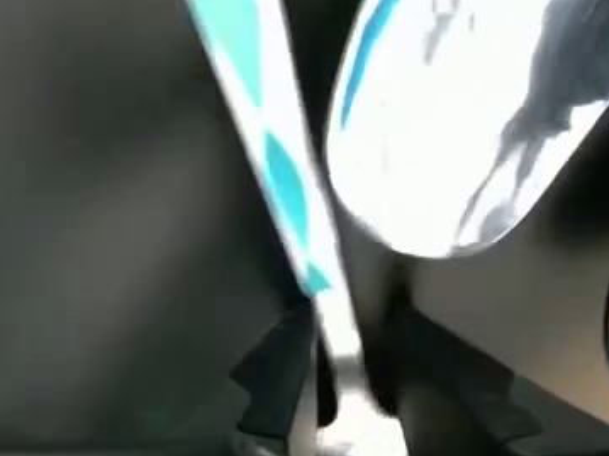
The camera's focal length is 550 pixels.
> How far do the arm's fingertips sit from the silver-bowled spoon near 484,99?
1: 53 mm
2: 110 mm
1
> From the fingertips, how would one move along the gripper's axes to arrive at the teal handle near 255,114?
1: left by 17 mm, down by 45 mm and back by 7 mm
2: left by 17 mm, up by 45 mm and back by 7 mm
2
